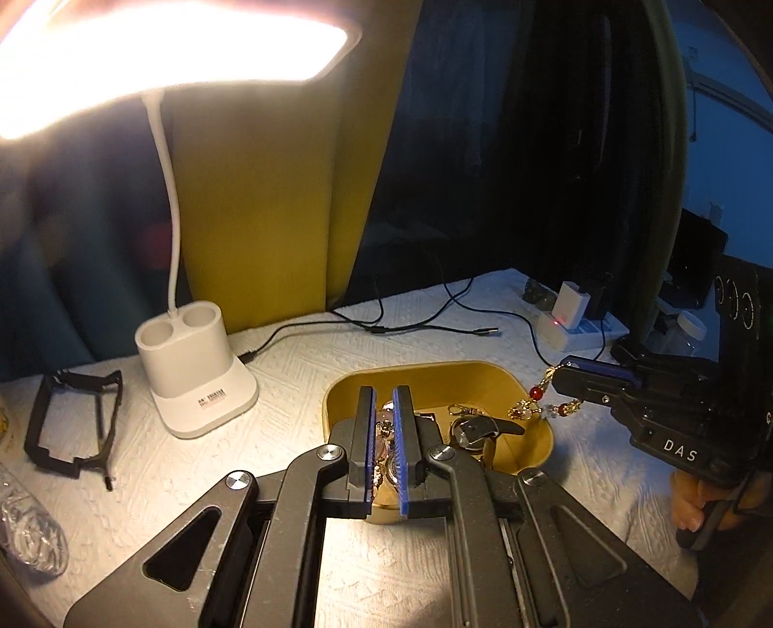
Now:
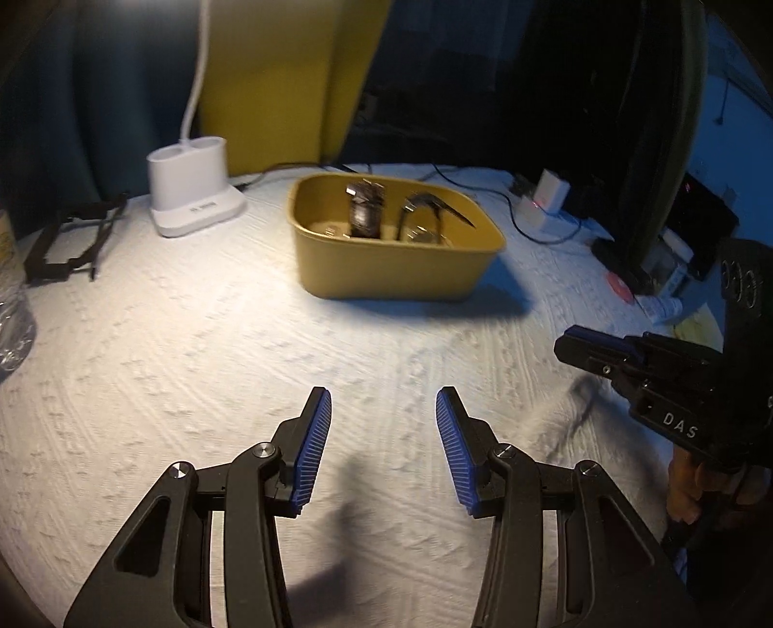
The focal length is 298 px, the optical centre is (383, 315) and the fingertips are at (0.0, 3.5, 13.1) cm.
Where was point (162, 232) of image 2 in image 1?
[173, 432]
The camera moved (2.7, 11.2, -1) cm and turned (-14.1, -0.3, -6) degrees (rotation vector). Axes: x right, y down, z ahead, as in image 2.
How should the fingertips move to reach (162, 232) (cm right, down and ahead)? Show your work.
In image 1: (173, 432)
Lens distortion: too large to triangulate
Depth by eye ≈ 22.3 cm
Right of the camera ≈ -21.5 cm
Down from the camera ≈ -8.1 cm
From the fingertips = (right, down, depth) - fingertips = (-21.5, -8.1, 22.3) - (0.0, 3.5, 13.1) = (-21.5, -11.6, 9.2) cm
If I closed now, would that point be between the fingertips? no
